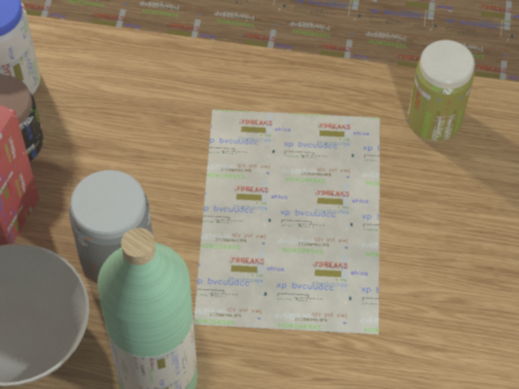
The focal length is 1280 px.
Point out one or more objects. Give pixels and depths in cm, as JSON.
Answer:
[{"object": "jar", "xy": [105, 215], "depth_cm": 137.9}]

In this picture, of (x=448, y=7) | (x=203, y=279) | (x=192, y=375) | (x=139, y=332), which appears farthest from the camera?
(x=448, y=7)

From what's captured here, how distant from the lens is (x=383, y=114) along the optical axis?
1601mm

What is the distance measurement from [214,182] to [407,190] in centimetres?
23.4

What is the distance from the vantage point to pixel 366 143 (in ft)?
5.176

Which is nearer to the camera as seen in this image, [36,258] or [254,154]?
[36,258]

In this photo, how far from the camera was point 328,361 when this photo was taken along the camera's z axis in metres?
1.428

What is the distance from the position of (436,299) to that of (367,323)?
8.7 centimetres

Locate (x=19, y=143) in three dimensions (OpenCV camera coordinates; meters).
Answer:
(-0.266, -0.056, 1.413)

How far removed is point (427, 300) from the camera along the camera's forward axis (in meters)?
1.469

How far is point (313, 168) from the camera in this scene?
155.9 centimetres

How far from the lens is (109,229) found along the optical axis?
1370 mm

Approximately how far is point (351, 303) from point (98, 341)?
0.955 ft

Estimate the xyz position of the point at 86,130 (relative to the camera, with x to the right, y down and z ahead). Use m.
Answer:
(-0.215, -0.079, 1.584)

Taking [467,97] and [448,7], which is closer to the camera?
[467,97]

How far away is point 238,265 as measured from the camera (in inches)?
58.62

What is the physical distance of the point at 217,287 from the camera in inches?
58.03

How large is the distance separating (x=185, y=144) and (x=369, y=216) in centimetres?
24.5
